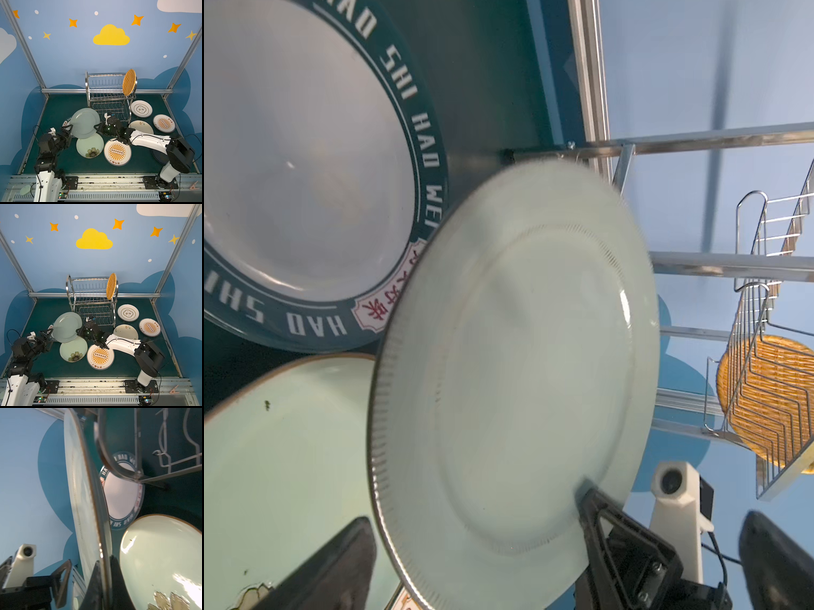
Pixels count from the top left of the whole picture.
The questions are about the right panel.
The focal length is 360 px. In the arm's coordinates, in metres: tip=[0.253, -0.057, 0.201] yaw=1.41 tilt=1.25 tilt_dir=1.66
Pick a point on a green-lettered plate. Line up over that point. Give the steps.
Green-lettered plate: pixel (262, 133)
Spot straight below the gripper: (380, 468)
Error right in the image ~ 0.055 m (as if seen from straight overhead; perspective puts the point's pixel left of the landing spot)
Error up in the image ~ 0.111 m
Image right, in the arm's axes = (cos(yaw), sin(yaw)) = (cos(1.41), sin(1.41)) = (0.160, 0.987)
Image up, in the arm's axes = (-sin(yaw), cos(yaw)) = (-0.987, 0.160)
Move = error right * image right + error up * image up = 0.055 * (0.160, 0.987) + 0.111 * (-0.987, 0.160) = (-0.101, 0.072) m
Goal = tip + move = (0.253, -0.057) + (-0.101, 0.072) = (0.152, 0.015) m
Length of the move = sqrt((-0.101)**2 + 0.072**2) = 0.124 m
Already lined up (within 0.02 m)? 0.124 >= 0.02, so no
